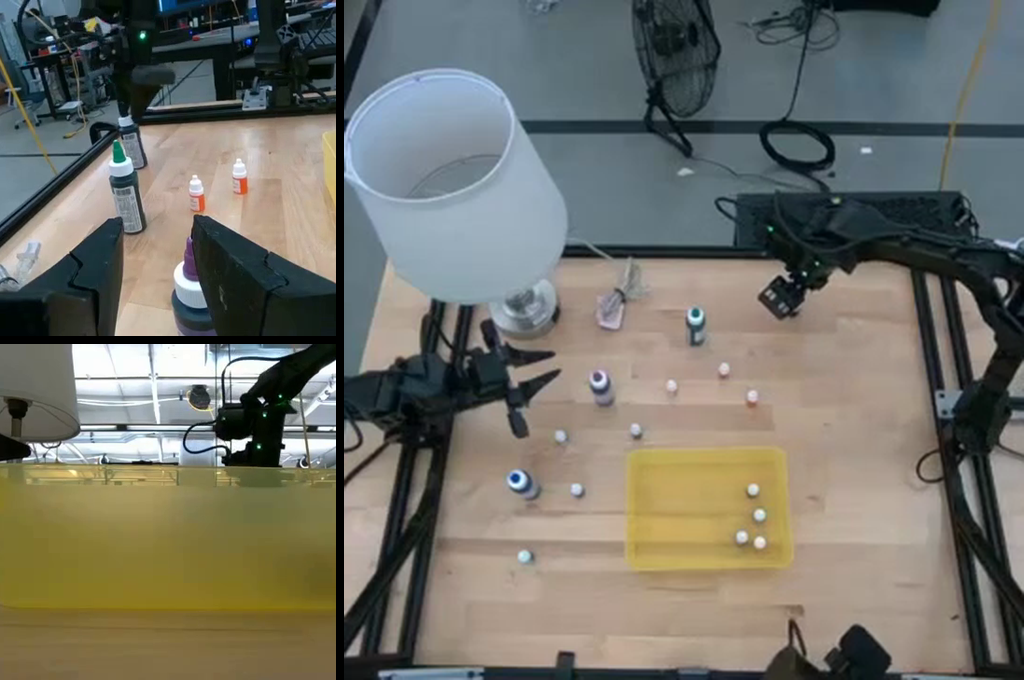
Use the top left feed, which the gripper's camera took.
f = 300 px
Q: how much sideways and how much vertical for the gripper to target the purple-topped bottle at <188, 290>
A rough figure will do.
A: Translate 0.03 m to the right and 0.09 m down.
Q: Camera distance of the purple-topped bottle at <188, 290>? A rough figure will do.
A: It's about 0.21 m away.
